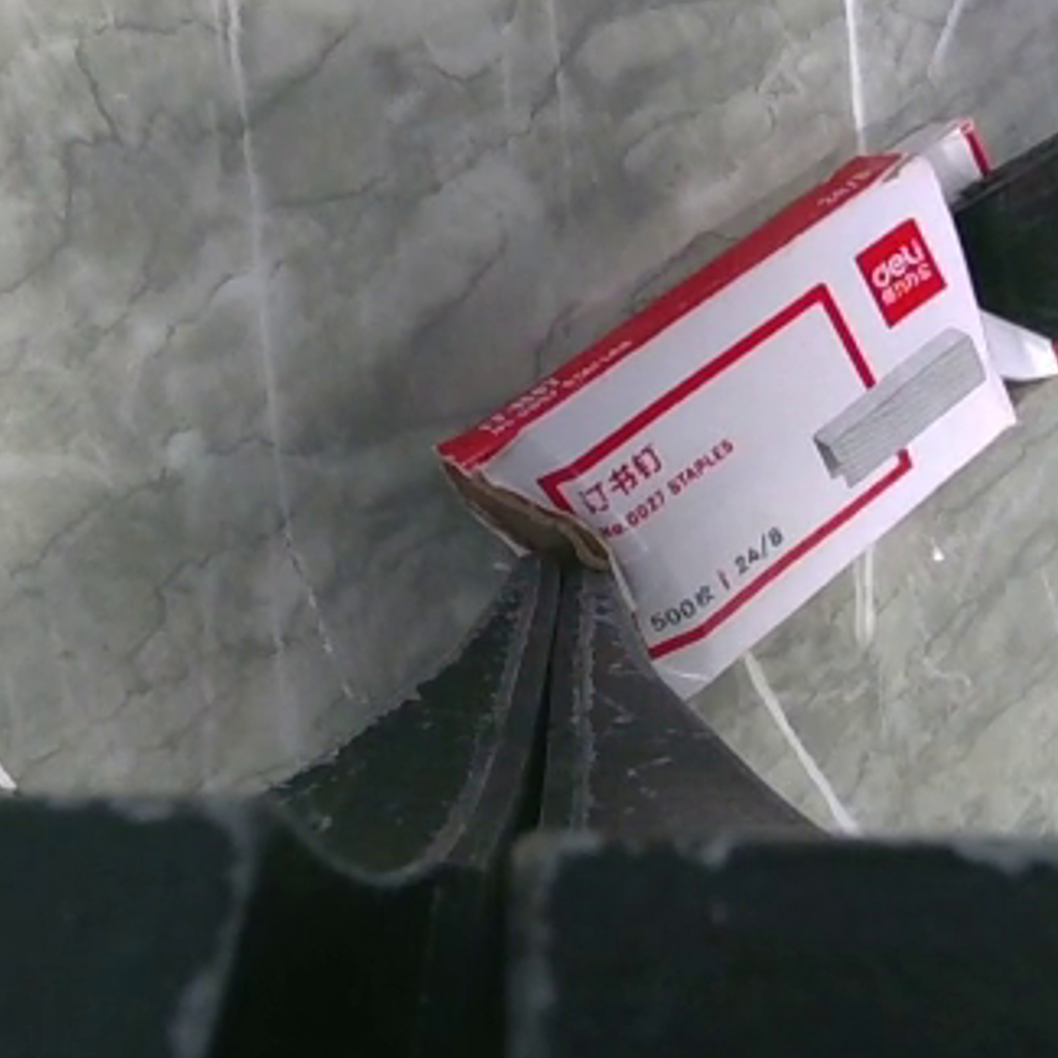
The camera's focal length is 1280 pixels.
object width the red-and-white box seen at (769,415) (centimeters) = 4.0
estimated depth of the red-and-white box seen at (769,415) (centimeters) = 14.9
